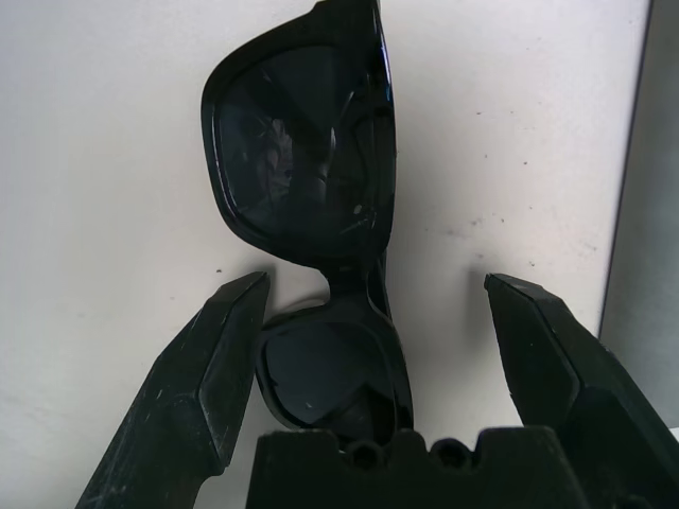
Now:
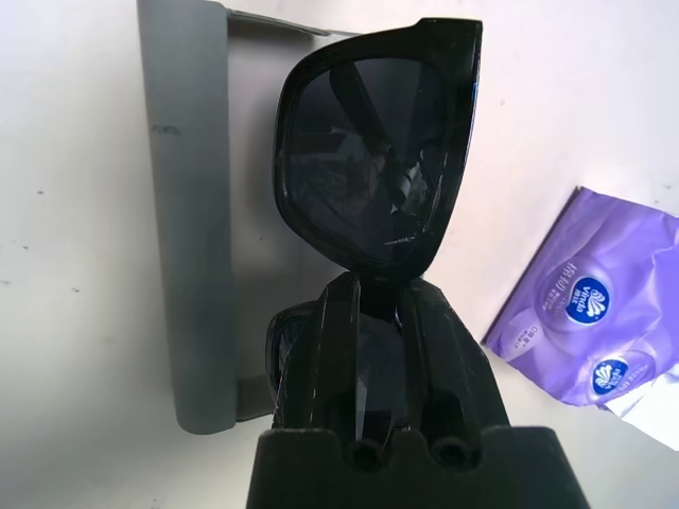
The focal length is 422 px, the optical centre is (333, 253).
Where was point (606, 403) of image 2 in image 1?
out of view
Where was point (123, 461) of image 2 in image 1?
hidden
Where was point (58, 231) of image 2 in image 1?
[546, 199]
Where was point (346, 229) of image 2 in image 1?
moved
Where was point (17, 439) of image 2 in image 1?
[464, 405]
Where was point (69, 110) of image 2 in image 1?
[585, 69]
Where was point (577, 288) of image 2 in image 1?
out of view
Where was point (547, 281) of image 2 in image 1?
out of view
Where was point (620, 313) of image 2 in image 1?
out of view
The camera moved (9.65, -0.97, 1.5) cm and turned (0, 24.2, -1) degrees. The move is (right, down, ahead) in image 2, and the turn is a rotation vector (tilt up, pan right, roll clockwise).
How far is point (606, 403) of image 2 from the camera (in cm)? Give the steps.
Match in image 1: out of view, so can't triangulate
Depth by eye ≈ 25.3 cm
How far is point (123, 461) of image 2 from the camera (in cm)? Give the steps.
Match in image 1: hidden, so can't triangulate
Depth by eye ≈ 18.2 cm
